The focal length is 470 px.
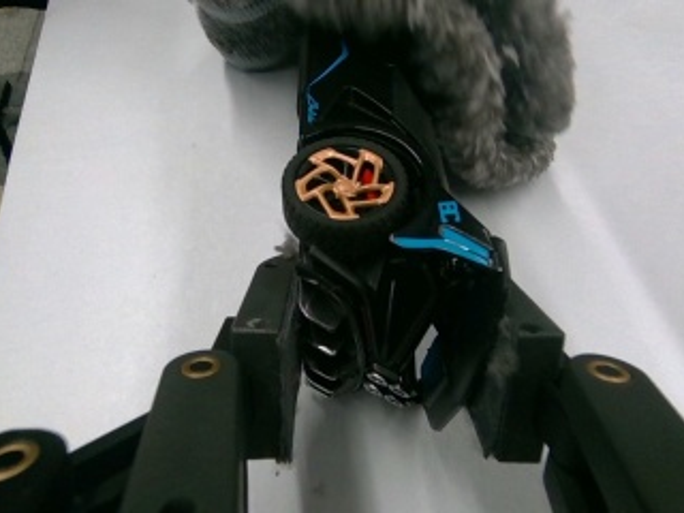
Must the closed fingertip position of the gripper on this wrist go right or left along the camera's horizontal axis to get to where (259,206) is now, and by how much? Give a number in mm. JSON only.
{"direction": "left", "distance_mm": 34}

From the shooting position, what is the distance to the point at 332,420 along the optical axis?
0.121 meters

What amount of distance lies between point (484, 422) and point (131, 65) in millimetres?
204

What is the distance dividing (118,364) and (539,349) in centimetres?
11.0

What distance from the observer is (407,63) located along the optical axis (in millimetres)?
110

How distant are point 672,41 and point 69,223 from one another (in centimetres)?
27.7

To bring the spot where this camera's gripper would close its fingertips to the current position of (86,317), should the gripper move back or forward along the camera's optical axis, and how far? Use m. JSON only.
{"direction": "forward", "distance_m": 0.021}

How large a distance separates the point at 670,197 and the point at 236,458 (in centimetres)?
18.3

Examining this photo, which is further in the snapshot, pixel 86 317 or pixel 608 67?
pixel 608 67

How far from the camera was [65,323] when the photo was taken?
0.435 ft

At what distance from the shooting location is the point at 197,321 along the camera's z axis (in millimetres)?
135

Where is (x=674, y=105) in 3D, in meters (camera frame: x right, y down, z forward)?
(0.141, -0.064, 0.199)

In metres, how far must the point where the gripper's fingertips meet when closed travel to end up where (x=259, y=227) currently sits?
0.056

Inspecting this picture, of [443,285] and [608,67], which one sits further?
[608,67]

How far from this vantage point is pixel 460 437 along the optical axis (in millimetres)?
120

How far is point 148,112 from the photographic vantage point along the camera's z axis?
0.603ft

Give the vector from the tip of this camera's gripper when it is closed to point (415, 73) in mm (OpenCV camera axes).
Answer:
(12, -51, 1)

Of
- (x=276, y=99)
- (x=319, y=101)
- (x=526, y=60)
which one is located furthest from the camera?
(x=276, y=99)

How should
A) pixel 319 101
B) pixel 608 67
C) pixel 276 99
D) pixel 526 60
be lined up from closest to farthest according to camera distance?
pixel 319 101 < pixel 526 60 < pixel 276 99 < pixel 608 67

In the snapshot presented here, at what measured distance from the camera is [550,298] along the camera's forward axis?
0.144 meters

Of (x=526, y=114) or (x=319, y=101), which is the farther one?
(x=526, y=114)

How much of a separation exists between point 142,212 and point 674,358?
0.170 m

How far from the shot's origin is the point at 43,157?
0.169 meters

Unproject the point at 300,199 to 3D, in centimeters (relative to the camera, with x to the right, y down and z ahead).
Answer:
(-0.6, -0.8, 6.8)

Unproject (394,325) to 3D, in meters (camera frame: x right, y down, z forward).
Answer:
(0.008, 0.011, 0.075)

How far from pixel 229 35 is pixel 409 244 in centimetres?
14.6

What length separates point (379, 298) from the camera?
7.3 cm
